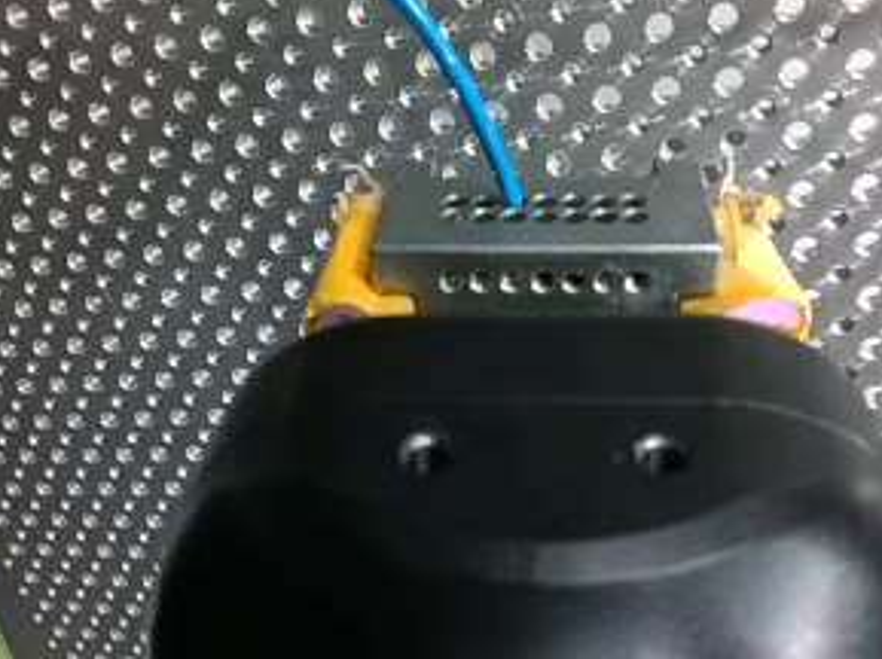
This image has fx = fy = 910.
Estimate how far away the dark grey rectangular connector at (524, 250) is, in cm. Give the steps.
Real size ≈ 4.7 cm
Endpoints: (372, 262), (716, 235)
Size in the image = √((716 - 372)² + (262 - 235)²) = 345 px
Distance from the camera = focal length · real size / size in the image = 910 · 4.7 / 345 = 12.4 cm
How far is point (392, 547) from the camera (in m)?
0.070
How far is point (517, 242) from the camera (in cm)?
12.4
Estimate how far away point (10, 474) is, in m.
0.474
